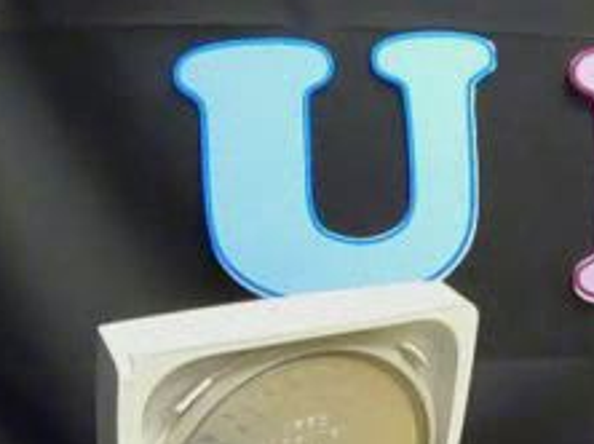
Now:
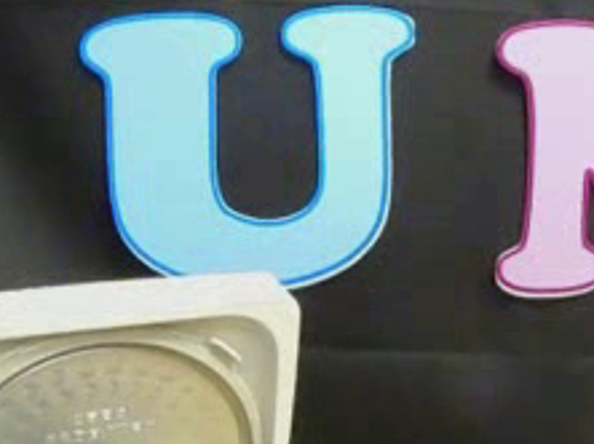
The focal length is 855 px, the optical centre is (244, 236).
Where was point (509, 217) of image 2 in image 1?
[586, 229]
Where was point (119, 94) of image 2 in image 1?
[213, 118]
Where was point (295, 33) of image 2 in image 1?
[385, 58]
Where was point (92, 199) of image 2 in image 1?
[188, 222]
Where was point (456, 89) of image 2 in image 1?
[534, 110]
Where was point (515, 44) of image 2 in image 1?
[586, 66]
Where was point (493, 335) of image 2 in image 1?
[572, 341]
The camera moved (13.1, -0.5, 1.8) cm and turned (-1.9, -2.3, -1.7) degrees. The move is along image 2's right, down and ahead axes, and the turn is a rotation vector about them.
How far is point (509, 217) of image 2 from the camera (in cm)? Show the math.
Same point in image 1: (586, 229)
Lens distortion: too large to triangulate
Depth ≈ 80.3 cm
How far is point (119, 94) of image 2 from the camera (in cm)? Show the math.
Same point in image 1: (213, 118)
Lens distortion: too large to triangulate
Depth ≈ 82.3 cm
